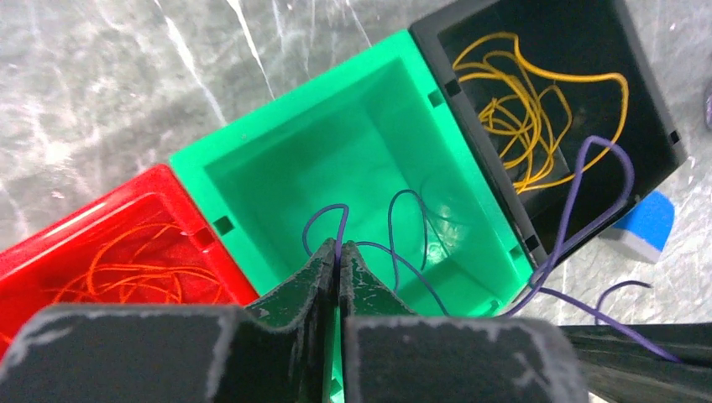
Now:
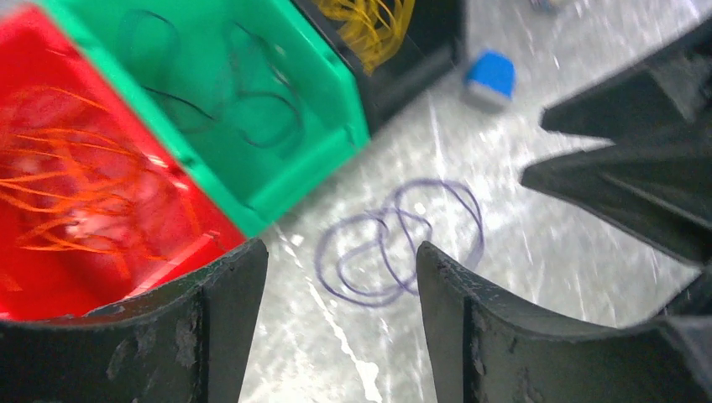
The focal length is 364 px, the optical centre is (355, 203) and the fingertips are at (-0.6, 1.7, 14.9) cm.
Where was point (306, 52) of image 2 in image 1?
[488, 240]
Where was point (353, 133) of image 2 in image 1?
[497, 307]
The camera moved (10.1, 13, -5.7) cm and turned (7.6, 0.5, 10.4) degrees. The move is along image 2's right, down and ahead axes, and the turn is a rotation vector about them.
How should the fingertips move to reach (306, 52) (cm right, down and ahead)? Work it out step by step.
Same point in image 1: (488, 240)
Lens distortion: small
Corrected for the turn = (488, 240) rotated by (-7.6, -0.5, -10.4) degrees = (496, 264)
Parallax in y = 264 - 52 = 212 px
Pixels from centre = 264 - 203 = 61 px
Depth = (focal length * move down - pixels from centre * move ahead) / parallax = (364 * 13 - 61 * (-5.7)) / 212 = (4732 - (-347.7)) / 212 = 5079.7 / 212 = 24.0 cm
Right of the camera ≈ -3.3 cm
Down from the camera ≈ -10.1 cm
Offset = (right, down, depth) - fingertips = (-3.3, -10.1, 24.0) - (-0.6, 1.7, 14.9) = (-2.7, -11.8, 9.1) cm
Would closing now pinch that exact spot? no
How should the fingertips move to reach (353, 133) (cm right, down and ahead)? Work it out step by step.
Same point in image 1: (497, 307)
Lens distortion: small
Corrected for the turn = (497, 307) rotated by (-7.6, -0.5, -10.4) degrees = (521, 332)
Parallax in y = 332 - 133 = 199 px
Pixels from centre = 332 - 203 = 129 px
Depth = (focal length * move down - pixels from centre * move ahead) / parallax = (364 * 13 - 129 * (-5.7)) / 199 = (4732 - (-735.3)) / 199 = 5467.3 / 199 = 27.5 cm
Right of the camera = (x - centre x) * depth / focal length = (353 - 355) * 27.5 / 364 = -0.2 cm
Down from the camera = (y - centre y) * depth / focal length = (133 - 203) * 27.5 / 364 = -5.3 cm
Offset = (right, down, depth) - fingertips = (-0.2, -5.3, 27.5) - (-0.6, 1.7, 14.9) = (0.4, -7.0, 12.6) cm
Would closing now pinch that exact spot? no
